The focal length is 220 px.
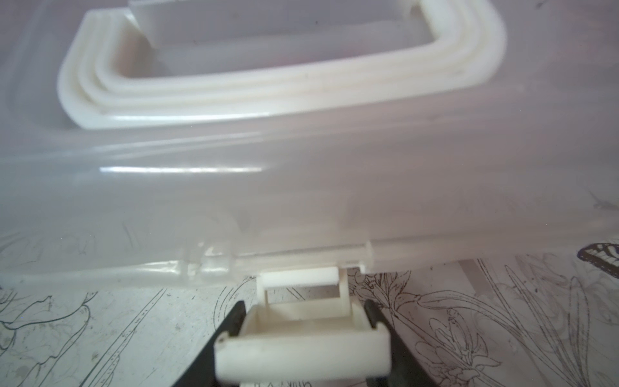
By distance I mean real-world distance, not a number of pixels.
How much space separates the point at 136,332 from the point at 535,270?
27.3cm

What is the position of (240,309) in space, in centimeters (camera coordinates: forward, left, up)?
(8.9, 2.6, -4.6)

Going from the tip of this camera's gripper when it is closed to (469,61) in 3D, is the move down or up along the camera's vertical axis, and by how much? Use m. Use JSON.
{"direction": "up", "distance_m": 0.085}

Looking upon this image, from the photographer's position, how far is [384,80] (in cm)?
6.2

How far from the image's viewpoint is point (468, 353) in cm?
13.1

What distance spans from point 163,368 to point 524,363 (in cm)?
22.0

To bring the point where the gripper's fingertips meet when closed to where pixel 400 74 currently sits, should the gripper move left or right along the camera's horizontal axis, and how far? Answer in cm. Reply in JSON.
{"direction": "right", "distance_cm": 2.7}

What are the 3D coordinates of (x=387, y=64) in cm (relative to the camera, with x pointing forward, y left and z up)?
(6.2, -2.4, 3.4)

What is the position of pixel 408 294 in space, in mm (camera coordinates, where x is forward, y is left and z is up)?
(146, -71, -66)

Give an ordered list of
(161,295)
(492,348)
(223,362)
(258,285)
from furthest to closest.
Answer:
(161,295), (492,348), (258,285), (223,362)

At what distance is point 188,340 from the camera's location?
143mm

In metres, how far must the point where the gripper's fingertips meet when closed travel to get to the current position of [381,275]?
0.078

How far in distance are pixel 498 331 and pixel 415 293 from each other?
0.165ft

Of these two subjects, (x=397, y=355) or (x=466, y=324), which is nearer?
(x=397, y=355)

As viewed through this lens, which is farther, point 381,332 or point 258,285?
point 258,285

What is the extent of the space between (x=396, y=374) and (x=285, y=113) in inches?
3.00

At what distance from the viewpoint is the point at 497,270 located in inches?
5.85

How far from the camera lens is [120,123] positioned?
0.207ft

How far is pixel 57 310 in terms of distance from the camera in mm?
155

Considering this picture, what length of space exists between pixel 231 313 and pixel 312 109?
0.257 feet

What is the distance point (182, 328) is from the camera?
146mm

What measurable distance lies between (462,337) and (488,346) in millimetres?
15

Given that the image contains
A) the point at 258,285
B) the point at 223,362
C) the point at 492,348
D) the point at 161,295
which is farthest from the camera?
the point at 161,295

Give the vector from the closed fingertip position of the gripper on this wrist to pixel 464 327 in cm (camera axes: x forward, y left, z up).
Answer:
(4.2, -10.1, -3.0)

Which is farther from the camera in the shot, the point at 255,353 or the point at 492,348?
the point at 492,348

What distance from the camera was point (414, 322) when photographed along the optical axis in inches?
5.49

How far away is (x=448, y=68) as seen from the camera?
62 mm
